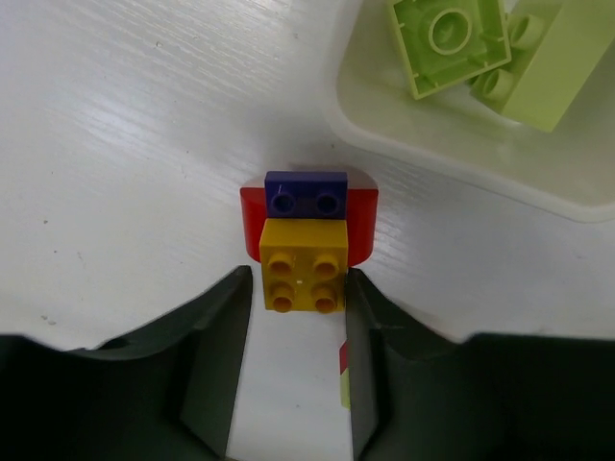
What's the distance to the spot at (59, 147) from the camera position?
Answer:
Estimated at 16.7 cm.
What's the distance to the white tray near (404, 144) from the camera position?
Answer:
Estimated at 10.1 cm.
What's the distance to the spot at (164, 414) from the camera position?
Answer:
Estimated at 6.4 cm.
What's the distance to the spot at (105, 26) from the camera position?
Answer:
Estimated at 14.1 cm.
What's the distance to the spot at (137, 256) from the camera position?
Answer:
Estimated at 19.7 cm.
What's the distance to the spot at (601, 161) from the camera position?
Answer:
Estimated at 11.8 cm.
